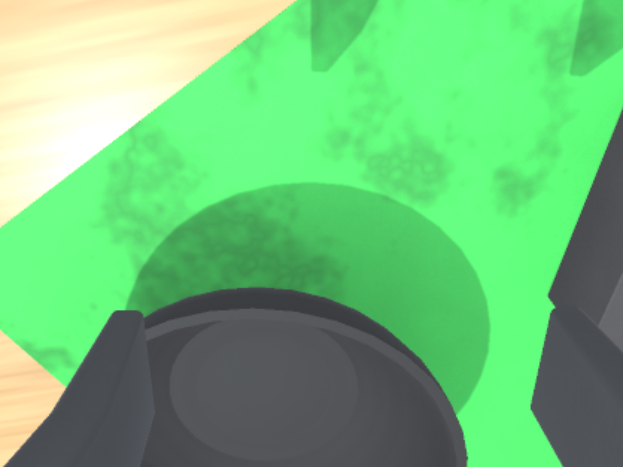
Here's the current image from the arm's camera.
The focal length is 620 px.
Please determine how far apart the bowl seen at (x=291, y=421) and point (x=520, y=217) are. No need to be exact. Write numbers in words. -> ten centimetres
How far do you reckon point (x=23, y=243) is from point (x=291, y=175)? No need to be exact. Write numbers in words. -> eight centimetres
Looking at this photo, is the bowl seen at (x=291, y=421) or point (x=446, y=205) farther from where the picture was taken? -> the bowl seen at (x=291, y=421)
Distance from point (x=446, y=205) to point (x=377, y=320)? No need to be exact. Write numbers in words. -> four centimetres
Estimate the camera's range to point (x=179, y=190). No need to be exact. Write numbers in words. -> eighteen centimetres
Say the depth of point (x=520, y=217). No need to be exact. Write numbers in words. -> eighteen centimetres
